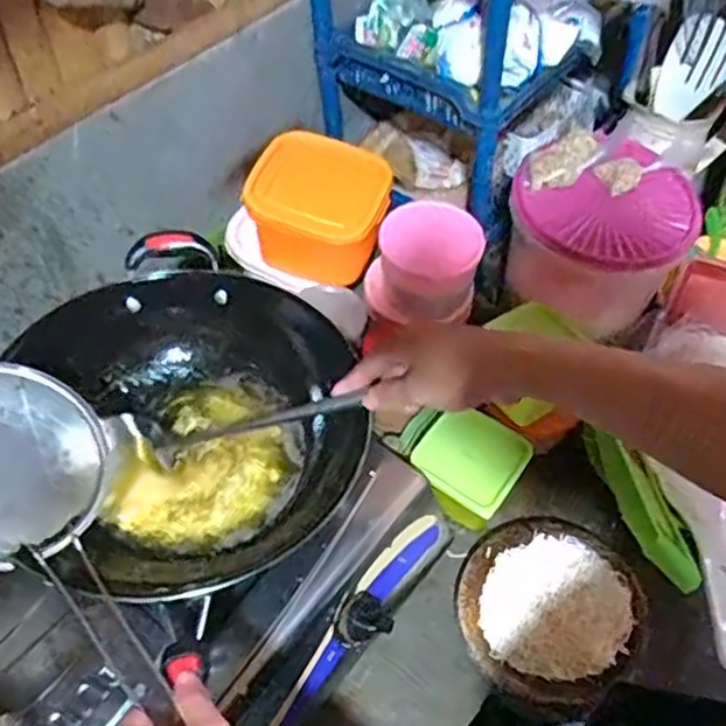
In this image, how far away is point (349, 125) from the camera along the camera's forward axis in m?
1.109

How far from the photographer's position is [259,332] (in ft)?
2.331

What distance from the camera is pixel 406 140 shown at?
1.108 m

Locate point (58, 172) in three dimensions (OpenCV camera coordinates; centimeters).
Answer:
(-28.9, -17.8, 74.5)

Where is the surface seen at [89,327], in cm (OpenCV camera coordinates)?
(-24.8, -2.9, 68.9)

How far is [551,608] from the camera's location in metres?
0.687

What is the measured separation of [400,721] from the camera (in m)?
0.660

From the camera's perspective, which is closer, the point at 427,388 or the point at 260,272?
the point at 427,388

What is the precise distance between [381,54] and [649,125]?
0.327 m

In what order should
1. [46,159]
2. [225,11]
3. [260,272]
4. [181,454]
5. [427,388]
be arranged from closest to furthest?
[427,388] < [181,454] < [46,159] < [225,11] < [260,272]

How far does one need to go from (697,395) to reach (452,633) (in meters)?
0.411

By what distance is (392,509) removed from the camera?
684mm

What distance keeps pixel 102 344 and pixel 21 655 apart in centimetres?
27.7

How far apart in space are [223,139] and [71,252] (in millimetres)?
217

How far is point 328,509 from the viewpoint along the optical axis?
0.634 meters

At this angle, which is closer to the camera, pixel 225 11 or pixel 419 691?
pixel 419 691

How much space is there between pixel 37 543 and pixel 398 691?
1.192 ft

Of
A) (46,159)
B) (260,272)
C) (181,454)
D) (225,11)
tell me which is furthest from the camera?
(260,272)

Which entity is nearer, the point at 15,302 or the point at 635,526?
the point at 635,526

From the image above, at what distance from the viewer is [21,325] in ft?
2.597

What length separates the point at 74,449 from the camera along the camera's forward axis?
56.1 cm

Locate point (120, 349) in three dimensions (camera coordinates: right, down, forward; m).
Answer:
(-0.222, -0.009, 0.696)

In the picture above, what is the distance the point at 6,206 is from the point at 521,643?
0.638 m
